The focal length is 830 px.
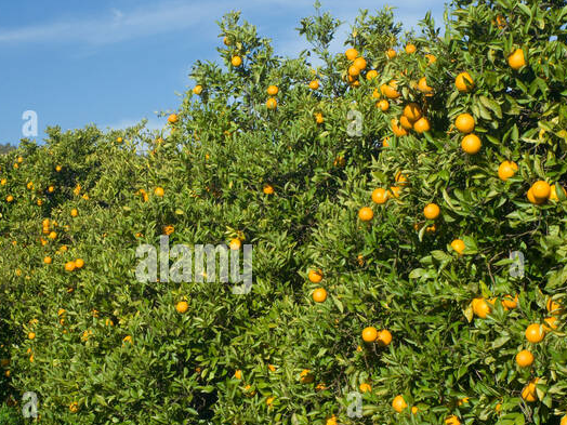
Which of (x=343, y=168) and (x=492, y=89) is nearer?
(x=492, y=89)

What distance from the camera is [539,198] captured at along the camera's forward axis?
14.3ft

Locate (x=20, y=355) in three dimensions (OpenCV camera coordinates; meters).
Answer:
(-3.57, 1.92, 10.81)

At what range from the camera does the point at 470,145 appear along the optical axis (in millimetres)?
4582

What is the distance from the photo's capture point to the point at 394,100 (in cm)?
516

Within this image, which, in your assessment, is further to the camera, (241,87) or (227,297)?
(241,87)

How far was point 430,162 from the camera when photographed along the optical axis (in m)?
4.89

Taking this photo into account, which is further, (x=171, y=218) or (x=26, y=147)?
(x=26, y=147)

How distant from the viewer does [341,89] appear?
7648mm

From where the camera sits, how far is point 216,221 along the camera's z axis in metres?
6.70

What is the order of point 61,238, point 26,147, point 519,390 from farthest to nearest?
point 26,147, point 61,238, point 519,390

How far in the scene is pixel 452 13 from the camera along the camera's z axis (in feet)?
16.3

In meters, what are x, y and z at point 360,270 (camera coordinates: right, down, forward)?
(0.51, 0.40, 5.66)

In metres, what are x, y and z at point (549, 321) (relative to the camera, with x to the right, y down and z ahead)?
(1.28, 0.54, 4.17)

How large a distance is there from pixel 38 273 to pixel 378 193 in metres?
5.50

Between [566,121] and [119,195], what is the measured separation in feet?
18.9

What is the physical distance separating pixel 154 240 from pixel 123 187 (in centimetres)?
255

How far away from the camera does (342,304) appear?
17.6 ft

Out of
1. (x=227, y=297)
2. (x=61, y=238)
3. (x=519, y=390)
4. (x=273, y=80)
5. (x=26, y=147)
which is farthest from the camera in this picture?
(x=26, y=147)

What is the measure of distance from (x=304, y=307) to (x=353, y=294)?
1.81 ft

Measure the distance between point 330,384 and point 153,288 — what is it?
200cm

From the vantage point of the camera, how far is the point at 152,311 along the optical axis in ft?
21.6

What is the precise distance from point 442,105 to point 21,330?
320 inches
